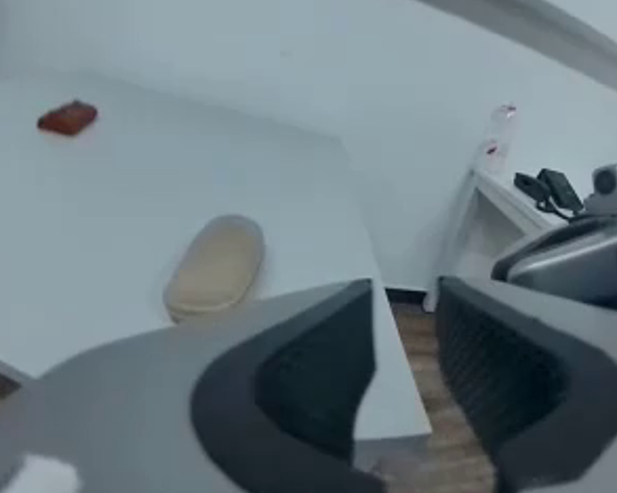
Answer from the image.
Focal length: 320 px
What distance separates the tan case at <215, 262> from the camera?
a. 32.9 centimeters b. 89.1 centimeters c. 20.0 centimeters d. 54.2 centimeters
a.
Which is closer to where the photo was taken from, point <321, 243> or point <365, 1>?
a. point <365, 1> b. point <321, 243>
b.
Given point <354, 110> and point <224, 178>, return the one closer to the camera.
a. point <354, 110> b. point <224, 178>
b.
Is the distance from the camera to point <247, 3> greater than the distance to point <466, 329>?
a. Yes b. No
a.
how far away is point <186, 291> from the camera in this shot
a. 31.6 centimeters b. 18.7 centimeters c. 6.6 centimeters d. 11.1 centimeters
a.
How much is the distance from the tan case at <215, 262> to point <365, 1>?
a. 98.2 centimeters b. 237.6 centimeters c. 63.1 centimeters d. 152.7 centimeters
a.
